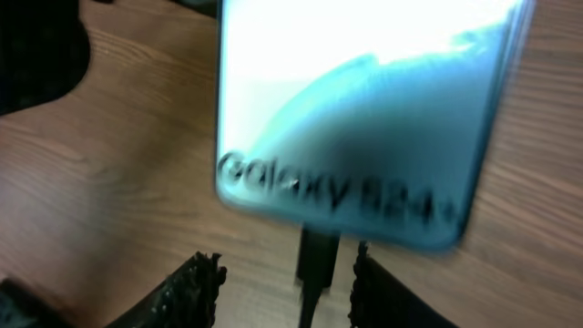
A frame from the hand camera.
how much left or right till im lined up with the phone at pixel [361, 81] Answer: Right 1.8 cm
